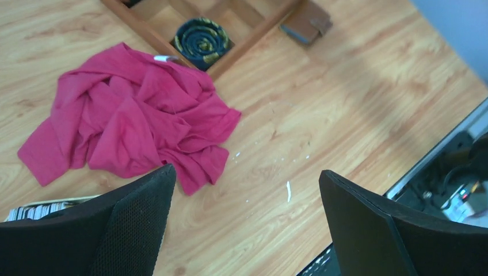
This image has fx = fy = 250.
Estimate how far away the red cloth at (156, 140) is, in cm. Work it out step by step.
Physical size ≈ 26.9 cm
Edge pixels: (53, 104), (224, 165)
Size in pixels = √((224 - 53)² + (165 - 104)²) = 182 px
Depth = focal length · physical size / size in pixels = 250 · 26.9 / 182 = 37.0 cm
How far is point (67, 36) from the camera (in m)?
0.42
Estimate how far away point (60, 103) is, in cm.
36.0
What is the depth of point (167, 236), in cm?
37.1
